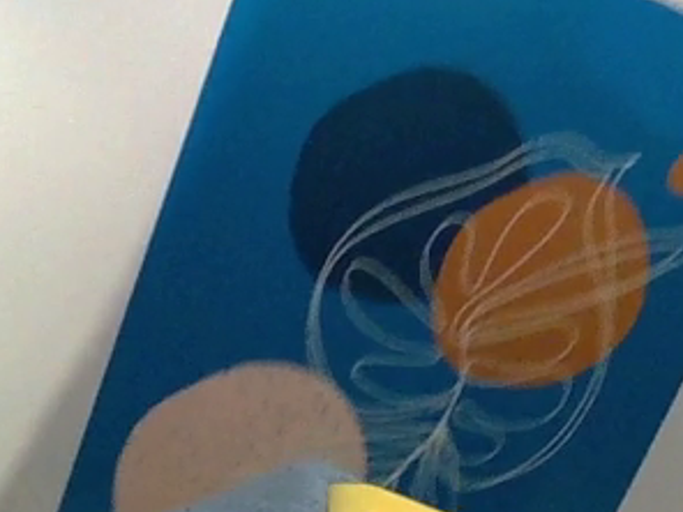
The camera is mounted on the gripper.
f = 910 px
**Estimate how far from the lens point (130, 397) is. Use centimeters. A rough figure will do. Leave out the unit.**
57

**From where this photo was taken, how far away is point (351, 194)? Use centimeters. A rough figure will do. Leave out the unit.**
56

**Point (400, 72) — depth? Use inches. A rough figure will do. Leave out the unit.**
21

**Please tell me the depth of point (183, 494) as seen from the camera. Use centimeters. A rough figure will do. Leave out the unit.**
61

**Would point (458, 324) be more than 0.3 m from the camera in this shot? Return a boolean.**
True

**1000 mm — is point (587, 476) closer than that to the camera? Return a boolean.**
True

